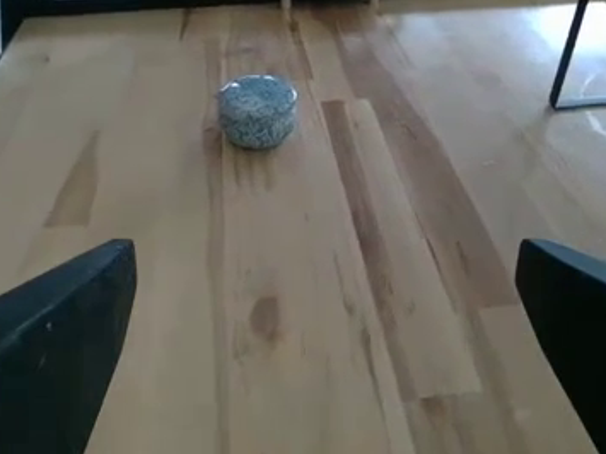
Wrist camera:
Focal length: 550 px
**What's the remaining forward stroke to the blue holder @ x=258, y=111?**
Only counting the approach direction, the blue holder @ x=258, y=111 is forward of the fingertip plane by 31.3cm.

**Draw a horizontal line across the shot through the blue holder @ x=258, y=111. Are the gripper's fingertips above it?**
No.

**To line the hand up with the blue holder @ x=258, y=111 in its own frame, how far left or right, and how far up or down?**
Aligning the claw with the blue holder @ x=258, y=111 in the end effector's frame takes 3.2cm left and 5.3cm down.

